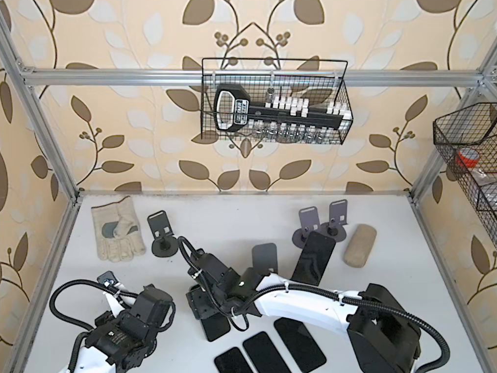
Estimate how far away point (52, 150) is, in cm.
111.0
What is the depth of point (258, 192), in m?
1.259
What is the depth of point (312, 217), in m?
1.050
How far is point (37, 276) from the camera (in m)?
1.082
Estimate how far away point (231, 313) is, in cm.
64.6
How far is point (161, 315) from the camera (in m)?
0.648
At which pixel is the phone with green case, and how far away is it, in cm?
(260, 348), 88.9 cm
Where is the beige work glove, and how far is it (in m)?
(116, 225), 1.125 m
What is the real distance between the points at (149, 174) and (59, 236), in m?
0.357
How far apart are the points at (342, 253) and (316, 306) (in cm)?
55.6
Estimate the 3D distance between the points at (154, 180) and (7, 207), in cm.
45.9
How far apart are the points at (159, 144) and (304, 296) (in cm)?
72.8
